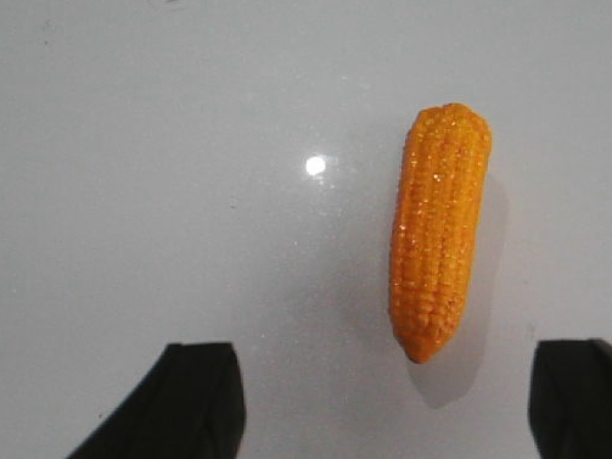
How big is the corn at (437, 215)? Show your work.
Physical size ≈ 13.5 cm
Opposite edges: (414, 361), (455, 104)
Size in the image = √((455 − 414)² + (361 − 104)²) = 260 px
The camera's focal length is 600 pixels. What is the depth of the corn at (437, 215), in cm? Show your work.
Depth = focal length × physical size / size in the image = 600 × 13.5 / 260 = 31.2 cm
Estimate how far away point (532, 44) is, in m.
0.38
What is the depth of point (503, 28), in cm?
38.9
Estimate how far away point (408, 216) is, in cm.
29.6
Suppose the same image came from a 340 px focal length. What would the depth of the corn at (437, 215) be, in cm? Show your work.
Depth = focal length × physical size / size in the image = 340 × 13.5 / 260 = 17.7 cm
